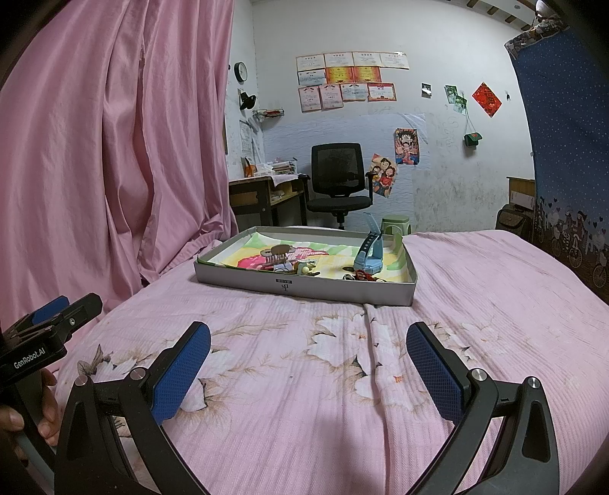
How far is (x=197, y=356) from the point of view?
0.092 m

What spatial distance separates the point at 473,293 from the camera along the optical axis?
0.286 meters

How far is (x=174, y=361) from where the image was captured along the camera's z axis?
7.4cm

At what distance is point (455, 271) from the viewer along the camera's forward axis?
14.42 inches

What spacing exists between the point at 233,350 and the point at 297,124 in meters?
2.279

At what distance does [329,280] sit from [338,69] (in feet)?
7.867

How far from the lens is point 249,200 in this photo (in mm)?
1155

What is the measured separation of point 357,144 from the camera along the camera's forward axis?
1874 millimetres

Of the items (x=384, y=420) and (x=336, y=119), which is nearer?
(x=384, y=420)

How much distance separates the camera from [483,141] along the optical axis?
171.0 cm

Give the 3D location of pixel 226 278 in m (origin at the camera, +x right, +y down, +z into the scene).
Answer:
(-0.124, 0.034, 0.345)

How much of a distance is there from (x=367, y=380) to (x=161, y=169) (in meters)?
0.988

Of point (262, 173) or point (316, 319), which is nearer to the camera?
point (316, 319)

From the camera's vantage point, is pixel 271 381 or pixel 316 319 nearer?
pixel 271 381

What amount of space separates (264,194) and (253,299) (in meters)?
0.916

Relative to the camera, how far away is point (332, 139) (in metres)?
2.025

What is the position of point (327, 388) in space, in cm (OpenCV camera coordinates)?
(1.7, 10.6, 16.7)

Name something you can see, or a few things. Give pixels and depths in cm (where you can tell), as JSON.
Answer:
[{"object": "pink flowered bedspread", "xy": [475, 274], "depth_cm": 34.1}, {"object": "desk", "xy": [263, 194], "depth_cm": 113.6}, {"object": "shallow grey cardboard box lid", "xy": [304, 284], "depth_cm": 31.6}, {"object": "black office chair", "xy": [338, 178], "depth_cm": 193.7}, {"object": "light blue watch", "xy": [369, 255]}]
